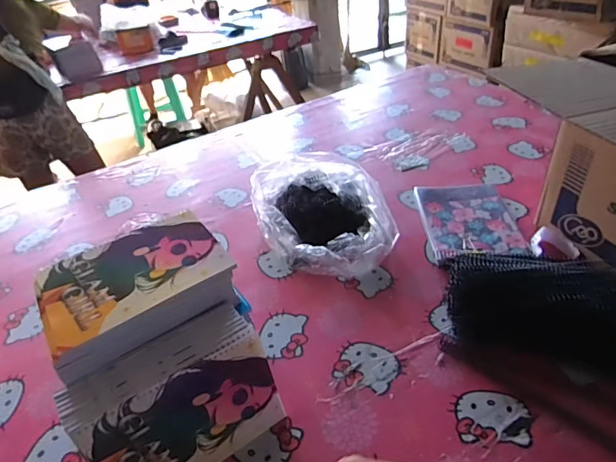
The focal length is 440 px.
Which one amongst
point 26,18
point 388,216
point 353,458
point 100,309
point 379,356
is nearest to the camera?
point 353,458

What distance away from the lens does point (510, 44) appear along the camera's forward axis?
2259mm

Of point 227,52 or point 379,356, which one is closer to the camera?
point 379,356

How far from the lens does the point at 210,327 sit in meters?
0.49

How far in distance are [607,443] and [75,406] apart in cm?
56.5

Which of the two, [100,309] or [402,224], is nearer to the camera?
[100,309]

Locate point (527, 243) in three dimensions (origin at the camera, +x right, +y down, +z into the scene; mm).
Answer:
(366, 20, 737)

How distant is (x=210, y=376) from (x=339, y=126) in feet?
2.85

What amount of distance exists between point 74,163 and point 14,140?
0.23m

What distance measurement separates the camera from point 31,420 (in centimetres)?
57.4

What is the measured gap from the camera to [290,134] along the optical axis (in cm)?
117.5

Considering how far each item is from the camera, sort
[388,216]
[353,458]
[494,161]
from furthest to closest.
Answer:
1. [494,161]
2. [388,216]
3. [353,458]

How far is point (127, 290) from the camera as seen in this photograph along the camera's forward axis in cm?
48.5

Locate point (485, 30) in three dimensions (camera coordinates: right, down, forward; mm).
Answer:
(967, -1098, 2383)

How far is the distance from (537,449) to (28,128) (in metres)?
1.78

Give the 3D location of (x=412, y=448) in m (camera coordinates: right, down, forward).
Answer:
(0.119, 0.248, 0.504)

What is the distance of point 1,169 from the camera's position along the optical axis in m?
1.66

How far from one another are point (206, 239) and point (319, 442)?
27.8 cm

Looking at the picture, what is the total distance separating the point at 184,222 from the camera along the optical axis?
573 millimetres

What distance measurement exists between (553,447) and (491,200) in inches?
18.13

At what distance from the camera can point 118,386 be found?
43.8cm

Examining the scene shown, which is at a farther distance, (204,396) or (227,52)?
(227,52)

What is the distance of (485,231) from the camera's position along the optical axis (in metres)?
0.77
